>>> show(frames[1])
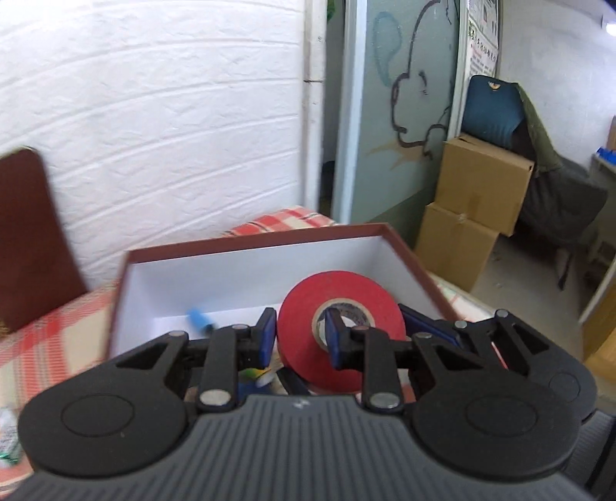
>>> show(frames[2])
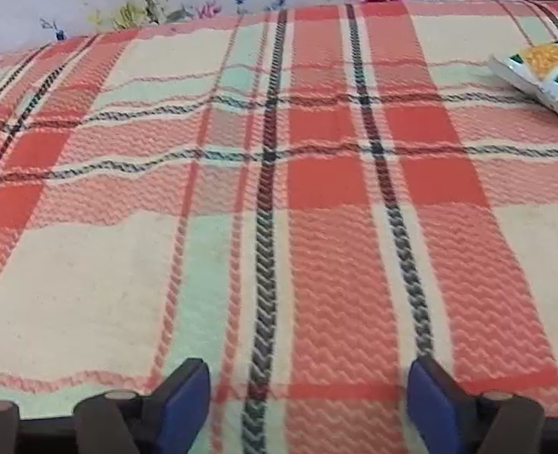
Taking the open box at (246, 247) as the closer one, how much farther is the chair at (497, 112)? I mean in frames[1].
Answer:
approx. 634 mm
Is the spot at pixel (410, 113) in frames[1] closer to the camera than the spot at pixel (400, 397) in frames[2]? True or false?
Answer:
false
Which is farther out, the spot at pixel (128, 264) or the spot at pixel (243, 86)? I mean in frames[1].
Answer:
the spot at pixel (243, 86)
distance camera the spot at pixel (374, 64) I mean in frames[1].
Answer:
approx. 568 mm
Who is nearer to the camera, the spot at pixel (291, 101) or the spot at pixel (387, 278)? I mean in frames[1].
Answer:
the spot at pixel (387, 278)
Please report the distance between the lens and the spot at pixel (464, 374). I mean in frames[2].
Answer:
approx. 147 mm
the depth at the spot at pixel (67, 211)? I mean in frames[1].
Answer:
approx. 288 mm
